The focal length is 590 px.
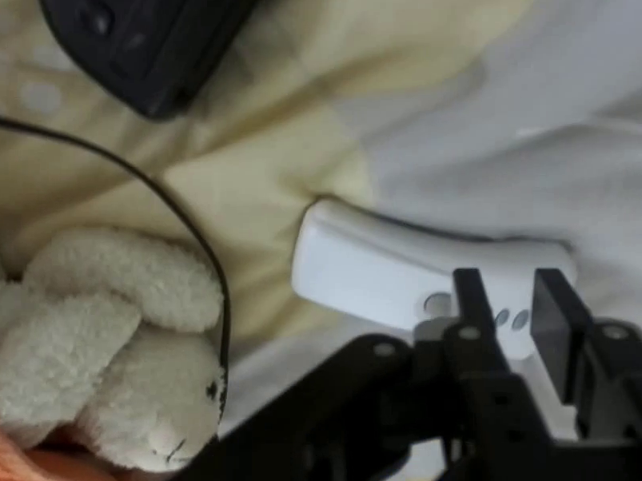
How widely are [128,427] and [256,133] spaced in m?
0.132

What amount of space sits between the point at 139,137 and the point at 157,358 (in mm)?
91

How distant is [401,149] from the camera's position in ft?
0.788

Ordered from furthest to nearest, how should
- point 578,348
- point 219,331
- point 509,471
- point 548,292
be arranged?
point 219,331 → point 548,292 → point 578,348 → point 509,471

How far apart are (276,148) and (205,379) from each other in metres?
0.107

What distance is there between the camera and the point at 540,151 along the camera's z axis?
0.790ft

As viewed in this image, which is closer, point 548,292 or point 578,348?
point 578,348

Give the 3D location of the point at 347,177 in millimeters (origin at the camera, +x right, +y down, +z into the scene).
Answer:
(11, -26, 248)

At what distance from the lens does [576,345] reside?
0.422 feet

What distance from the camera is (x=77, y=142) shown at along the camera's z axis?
0.816 ft

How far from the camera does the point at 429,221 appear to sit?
257mm

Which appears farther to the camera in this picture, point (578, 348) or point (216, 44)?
point (216, 44)

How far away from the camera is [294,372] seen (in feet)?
1.022

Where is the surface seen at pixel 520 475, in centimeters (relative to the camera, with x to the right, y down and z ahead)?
(2.7, 3.1, 7.5)

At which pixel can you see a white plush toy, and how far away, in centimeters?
(145, 357), 25.3 centimeters

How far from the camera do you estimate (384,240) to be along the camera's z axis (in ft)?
0.827

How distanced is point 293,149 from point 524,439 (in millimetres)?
175

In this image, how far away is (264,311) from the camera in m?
0.292
